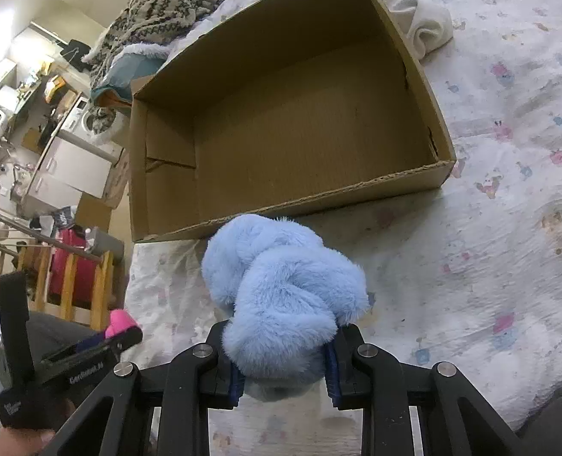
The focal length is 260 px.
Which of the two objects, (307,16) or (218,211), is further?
(218,211)

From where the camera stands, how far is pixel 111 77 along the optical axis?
0.453 metres

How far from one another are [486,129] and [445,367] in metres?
0.217

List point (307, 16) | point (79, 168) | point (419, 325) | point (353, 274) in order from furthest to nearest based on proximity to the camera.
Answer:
point (79, 168) > point (307, 16) > point (419, 325) > point (353, 274)

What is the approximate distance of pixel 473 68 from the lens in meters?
0.181

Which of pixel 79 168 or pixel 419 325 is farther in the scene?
pixel 79 168

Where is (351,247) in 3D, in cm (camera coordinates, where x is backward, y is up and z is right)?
(-20.7, -1.6, 5.7)

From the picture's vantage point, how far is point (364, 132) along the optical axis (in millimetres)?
223

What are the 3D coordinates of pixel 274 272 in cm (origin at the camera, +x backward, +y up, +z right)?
(-8.9, -1.5, -0.2)

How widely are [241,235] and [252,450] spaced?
0.604 feet

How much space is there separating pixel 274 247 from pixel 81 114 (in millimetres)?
3214

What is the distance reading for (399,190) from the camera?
168 mm

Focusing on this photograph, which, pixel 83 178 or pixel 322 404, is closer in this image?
pixel 322 404

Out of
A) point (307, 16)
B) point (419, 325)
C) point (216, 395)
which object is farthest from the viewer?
point (307, 16)

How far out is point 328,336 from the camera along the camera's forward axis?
0.081 metres

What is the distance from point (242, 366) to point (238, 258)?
0.044m

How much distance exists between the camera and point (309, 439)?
140mm

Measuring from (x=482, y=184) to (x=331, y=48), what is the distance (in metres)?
0.204

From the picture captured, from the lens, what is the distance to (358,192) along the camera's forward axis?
14.5 centimetres

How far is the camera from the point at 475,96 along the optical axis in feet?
0.587

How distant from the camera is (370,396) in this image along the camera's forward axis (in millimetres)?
59

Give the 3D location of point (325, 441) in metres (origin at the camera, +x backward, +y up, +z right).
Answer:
(-0.133, -0.144, 0.030)

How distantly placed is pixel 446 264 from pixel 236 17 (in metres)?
0.262
